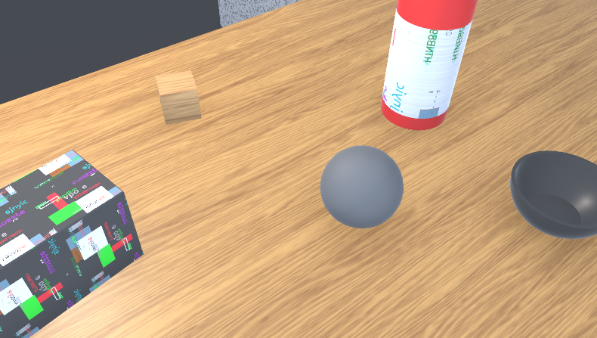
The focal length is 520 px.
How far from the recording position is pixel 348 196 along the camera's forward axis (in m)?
0.386

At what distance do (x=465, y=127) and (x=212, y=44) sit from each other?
316mm

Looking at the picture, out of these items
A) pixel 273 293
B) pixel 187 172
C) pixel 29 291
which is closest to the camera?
pixel 29 291

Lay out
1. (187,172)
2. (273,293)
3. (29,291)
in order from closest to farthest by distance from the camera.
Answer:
(29,291)
(273,293)
(187,172)

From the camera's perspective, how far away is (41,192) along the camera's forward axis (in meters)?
0.353

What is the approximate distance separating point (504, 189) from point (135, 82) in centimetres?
39.8

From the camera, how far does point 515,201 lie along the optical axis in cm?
41.8

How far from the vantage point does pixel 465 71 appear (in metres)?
0.601

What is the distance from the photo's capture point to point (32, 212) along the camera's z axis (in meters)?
0.340

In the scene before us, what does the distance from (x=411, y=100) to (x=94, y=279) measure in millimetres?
321

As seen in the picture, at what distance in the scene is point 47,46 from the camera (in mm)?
1937

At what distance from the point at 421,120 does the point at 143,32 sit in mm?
1748

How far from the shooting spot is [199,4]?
220.3 centimetres

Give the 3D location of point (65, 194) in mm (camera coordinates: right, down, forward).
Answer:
(-159, 18, 352)

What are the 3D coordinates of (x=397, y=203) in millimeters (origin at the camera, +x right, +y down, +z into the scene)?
(77, 27, 400)

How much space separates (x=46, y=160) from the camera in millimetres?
480

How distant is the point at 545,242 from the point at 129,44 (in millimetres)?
1828

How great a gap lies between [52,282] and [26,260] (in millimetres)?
32

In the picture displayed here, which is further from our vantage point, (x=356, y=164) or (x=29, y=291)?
(x=356, y=164)

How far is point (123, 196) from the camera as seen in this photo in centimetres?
35.7

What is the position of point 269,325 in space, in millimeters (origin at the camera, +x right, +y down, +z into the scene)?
(-20, 110, 363)

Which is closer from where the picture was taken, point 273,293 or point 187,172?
point 273,293
